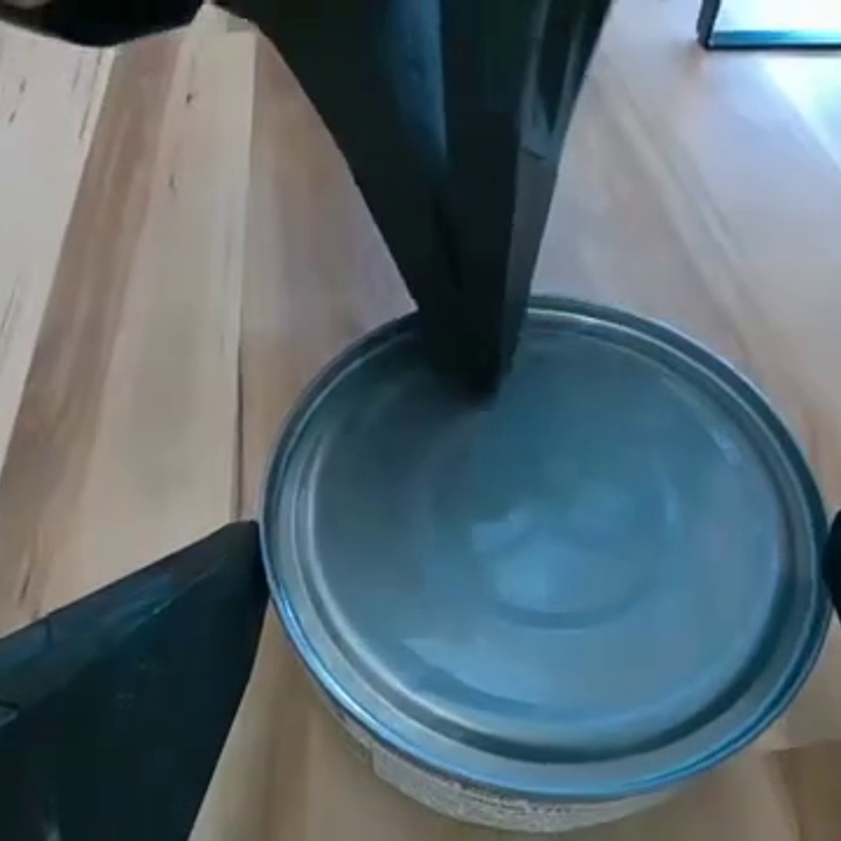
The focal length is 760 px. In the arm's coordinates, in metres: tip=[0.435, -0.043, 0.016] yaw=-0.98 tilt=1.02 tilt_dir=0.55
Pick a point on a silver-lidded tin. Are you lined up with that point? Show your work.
Silver-lidded tin: at (543, 545)
Where the gripper would land, going straight down: (557, 560)
Gap right in the picture ≈ -0.002 m
Gap up in the picture ≈ 0.003 m
Picture right, in the arm's axes = (cos(yaw), sin(yaw)) = (cos(-0.98), sin(-0.98)) = (0.557, -0.830)
Picture up, in the arm's axes = (-sin(yaw), cos(yaw)) = (0.830, 0.557)
Move = gap right × picture right + gap up × picture up = -0.002 × (0.557, -0.830) + 0.003 × (0.830, 0.557) = (0.001, 0.003) m
New position = tip + move = (0.435, -0.043) + (0.001, 0.003) = (0.436, -0.040) m
Length of the move = √(0.001² + 0.003²) = 0.003 m
Lined up (within 0.02 m)? 0.003 < 0.02, so yes
